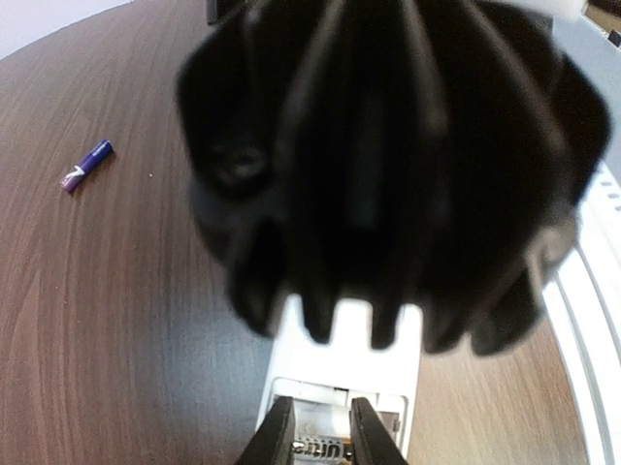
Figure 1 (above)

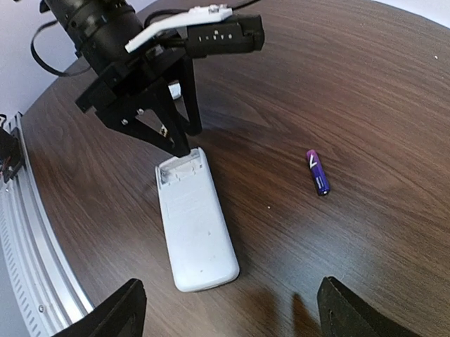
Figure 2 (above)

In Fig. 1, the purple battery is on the left.
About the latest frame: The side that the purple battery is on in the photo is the right.
